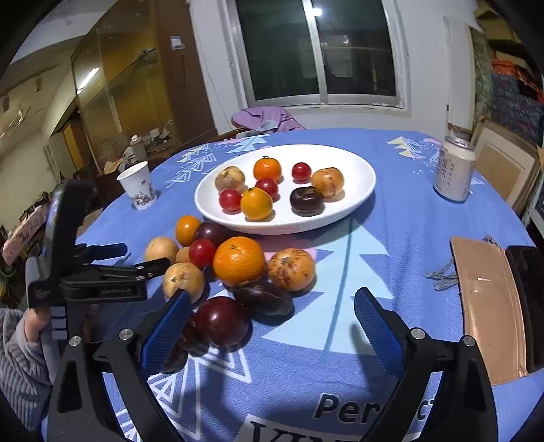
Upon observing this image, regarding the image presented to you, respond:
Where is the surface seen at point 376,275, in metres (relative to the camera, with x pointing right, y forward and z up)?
(0.095, 0.174, -0.041)

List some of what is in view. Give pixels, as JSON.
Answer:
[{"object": "white plate", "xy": [360, 184]}]

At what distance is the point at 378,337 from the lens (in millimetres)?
79

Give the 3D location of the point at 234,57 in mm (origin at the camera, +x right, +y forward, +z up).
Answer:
(-277, 1091, 1242)

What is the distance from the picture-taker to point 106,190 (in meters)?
1.33

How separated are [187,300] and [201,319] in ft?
0.14

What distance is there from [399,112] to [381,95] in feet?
0.59

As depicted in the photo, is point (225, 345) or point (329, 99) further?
point (329, 99)

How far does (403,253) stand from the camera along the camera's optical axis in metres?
0.18

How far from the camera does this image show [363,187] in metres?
0.25

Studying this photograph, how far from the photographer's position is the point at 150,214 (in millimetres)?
347

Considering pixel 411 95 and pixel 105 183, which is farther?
pixel 105 183

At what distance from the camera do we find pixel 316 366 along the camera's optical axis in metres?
0.12

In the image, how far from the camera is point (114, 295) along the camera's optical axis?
127mm

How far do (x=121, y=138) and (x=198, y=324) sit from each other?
194.8 centimetres

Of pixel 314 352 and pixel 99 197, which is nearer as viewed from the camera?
pixel 314 352

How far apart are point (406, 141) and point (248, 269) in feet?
1.67

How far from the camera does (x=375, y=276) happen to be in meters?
0.17
